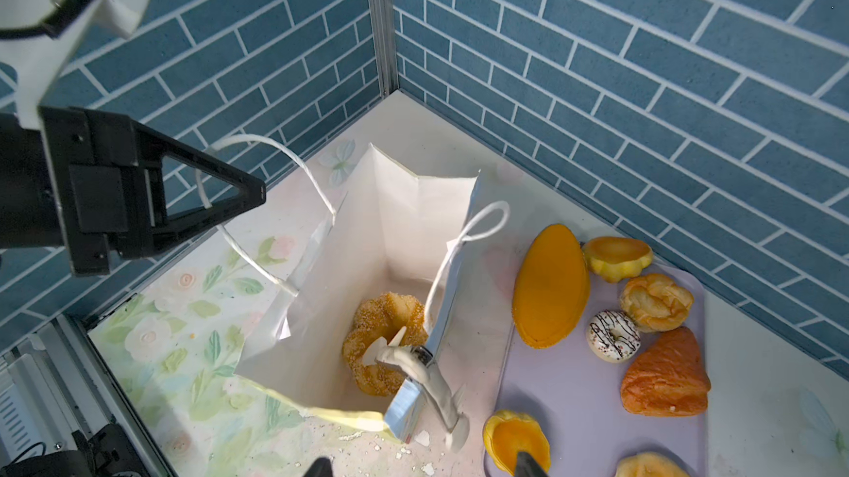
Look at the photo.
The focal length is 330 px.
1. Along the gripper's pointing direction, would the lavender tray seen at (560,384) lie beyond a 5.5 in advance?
yes
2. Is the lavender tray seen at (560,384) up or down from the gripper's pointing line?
down
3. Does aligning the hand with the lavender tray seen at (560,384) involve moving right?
yes
